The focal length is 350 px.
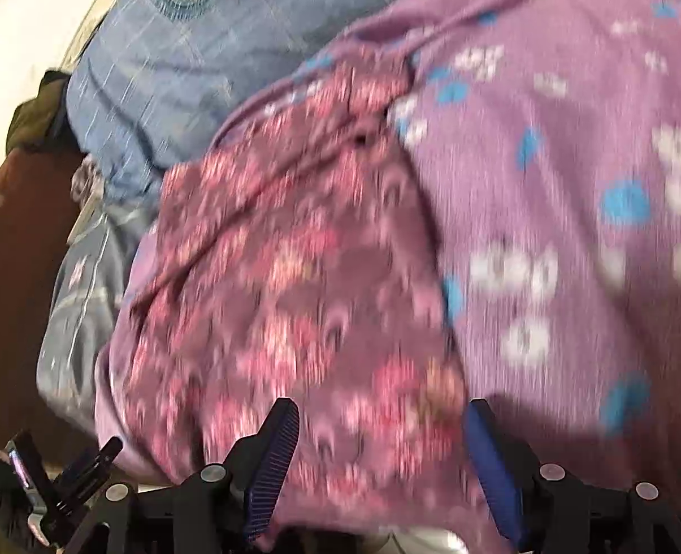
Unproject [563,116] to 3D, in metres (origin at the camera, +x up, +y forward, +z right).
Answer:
(0.096, 0.154, 0.122)

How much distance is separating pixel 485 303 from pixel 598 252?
0.058 metres

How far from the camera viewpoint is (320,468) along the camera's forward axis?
0.580 ft

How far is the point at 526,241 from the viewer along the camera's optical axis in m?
0.147

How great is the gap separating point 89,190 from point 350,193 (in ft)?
2.914

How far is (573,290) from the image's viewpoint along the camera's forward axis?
4.78 inches

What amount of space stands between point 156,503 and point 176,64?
643 millimetres

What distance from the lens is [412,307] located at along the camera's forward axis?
6.89 inches

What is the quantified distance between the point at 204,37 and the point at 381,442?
23.77 inches

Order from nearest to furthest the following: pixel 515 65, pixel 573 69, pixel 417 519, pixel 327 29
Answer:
pixel 417 519 < pixel 573 69 < pixel 515 65 < pixel 327 29

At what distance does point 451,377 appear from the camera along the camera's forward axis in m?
0.150

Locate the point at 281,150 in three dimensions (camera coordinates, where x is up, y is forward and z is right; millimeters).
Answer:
(131, 340, -63)

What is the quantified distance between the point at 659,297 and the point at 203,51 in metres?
0.633

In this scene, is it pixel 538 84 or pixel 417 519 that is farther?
pixel 538 84

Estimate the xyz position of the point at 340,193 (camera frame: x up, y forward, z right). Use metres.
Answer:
(0.061, 0.253, -0.001)

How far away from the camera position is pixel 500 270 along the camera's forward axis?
152 millimetres

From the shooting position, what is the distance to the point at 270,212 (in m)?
0.302

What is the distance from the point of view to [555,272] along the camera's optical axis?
0.429 feet

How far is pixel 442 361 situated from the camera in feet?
0.505

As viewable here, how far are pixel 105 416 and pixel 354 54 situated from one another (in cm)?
60.7

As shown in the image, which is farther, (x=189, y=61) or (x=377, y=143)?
(x=189, y=61)

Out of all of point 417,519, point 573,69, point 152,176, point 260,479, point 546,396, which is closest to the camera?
point 260,479

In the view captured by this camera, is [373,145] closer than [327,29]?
Yes
